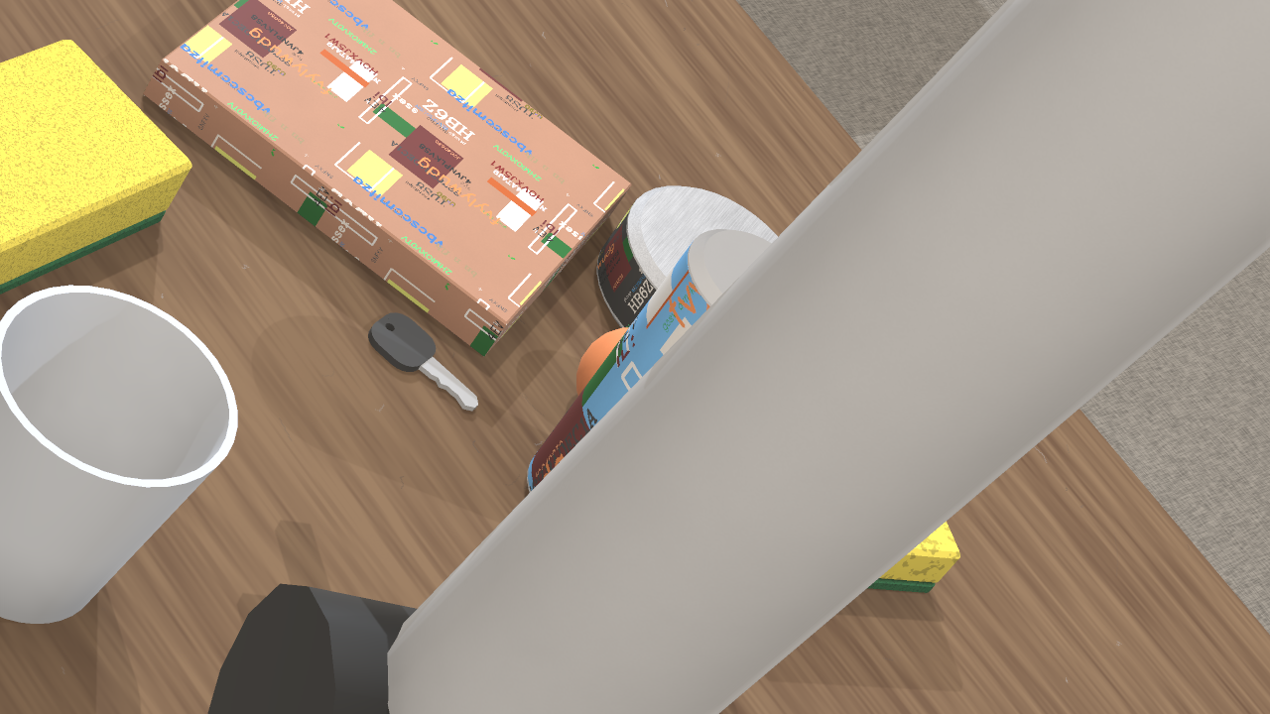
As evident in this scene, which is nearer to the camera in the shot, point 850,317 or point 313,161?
point 850,317

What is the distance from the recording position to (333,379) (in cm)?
115.6

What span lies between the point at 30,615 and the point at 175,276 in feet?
0.622

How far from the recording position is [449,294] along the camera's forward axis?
1.198 m

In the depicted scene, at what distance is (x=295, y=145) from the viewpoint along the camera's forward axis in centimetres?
120.2

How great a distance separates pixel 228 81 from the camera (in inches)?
47.54

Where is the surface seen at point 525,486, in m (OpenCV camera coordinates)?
(-0.042, 0.049, 1.169)

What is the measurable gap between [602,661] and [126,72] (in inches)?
20.03

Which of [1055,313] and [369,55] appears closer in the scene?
[1055,313]

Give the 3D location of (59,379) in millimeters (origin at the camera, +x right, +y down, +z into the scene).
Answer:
(-190, 7, 1011)

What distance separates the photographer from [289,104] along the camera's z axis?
47.91 inches

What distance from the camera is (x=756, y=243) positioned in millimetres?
1110

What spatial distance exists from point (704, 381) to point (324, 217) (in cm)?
49.5

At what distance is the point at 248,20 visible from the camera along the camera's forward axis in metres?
1.240

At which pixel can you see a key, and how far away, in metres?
(416,354), 1.183 metres

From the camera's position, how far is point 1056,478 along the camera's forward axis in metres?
1.343

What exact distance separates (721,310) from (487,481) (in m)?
0.436

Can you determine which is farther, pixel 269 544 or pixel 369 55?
pixel 369 55
